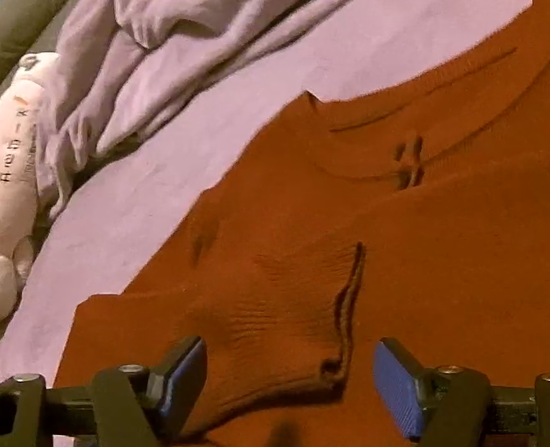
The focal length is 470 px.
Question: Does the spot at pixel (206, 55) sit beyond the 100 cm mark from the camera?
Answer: Nope

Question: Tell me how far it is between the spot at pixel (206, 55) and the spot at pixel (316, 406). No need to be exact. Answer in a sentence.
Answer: I'd say 49 cm.

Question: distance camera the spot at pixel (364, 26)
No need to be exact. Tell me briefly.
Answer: Somewhere near 37 cm.

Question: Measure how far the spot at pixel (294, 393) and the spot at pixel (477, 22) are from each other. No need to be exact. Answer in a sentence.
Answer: My estimate is 24 cm.

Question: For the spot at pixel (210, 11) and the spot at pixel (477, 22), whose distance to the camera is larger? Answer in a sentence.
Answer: It's the spot at pixel (210, 11).

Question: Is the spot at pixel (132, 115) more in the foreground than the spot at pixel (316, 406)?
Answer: Nope

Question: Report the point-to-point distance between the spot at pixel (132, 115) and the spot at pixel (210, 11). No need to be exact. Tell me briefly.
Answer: Roughly 23 cm.

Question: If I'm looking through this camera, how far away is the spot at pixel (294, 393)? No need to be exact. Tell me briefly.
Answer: Depth: 17 cm.

